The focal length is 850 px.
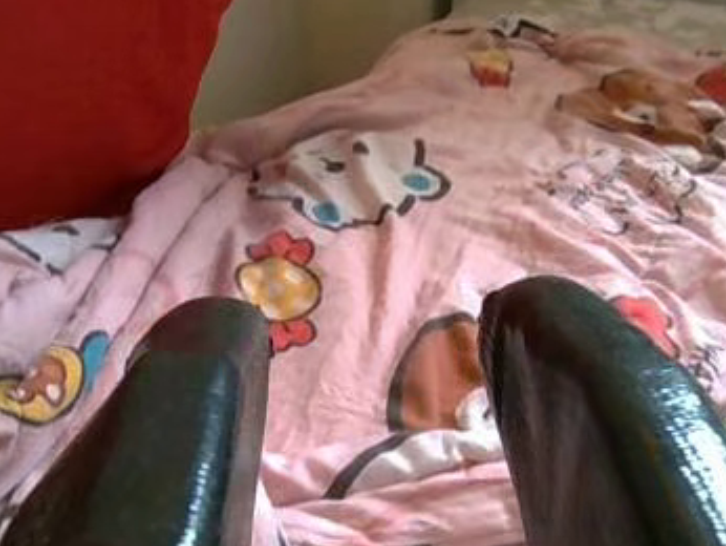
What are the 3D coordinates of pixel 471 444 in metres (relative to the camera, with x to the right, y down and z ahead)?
(0.064, 0.104, 0.502)

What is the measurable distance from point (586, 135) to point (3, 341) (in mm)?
656

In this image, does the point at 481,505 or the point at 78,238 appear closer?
the point at 481,505

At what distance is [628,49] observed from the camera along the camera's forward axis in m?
1.118

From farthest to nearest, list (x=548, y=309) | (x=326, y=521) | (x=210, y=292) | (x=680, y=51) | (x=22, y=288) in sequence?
(x=680, y=51), (x=210, y=292), (x=22, y=288), (x=326, y=521), (x=548, y=309)

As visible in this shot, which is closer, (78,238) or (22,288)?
(22,288)

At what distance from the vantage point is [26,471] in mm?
479

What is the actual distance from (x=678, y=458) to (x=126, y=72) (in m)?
0.719

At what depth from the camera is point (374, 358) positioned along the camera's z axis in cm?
61.6

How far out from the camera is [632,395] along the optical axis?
0.227 ft

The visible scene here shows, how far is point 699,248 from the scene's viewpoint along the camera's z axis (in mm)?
753

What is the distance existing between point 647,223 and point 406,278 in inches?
10.01

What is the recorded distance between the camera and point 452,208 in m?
0.800

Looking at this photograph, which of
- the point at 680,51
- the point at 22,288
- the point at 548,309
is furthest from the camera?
the point at 680,51

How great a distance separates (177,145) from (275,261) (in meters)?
0.235

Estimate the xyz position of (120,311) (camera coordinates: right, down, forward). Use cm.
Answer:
(-17.3, 2.8, 59.2)

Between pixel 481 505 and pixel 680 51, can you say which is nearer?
pixel 481 505

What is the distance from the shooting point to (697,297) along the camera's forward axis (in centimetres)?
70.1

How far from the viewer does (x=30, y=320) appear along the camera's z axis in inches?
21.32

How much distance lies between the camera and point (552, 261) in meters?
0.729

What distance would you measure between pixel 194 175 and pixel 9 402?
0.387m

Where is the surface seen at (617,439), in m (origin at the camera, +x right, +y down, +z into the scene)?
(0.020, 0.013, 0.066)

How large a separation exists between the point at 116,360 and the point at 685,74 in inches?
32.41
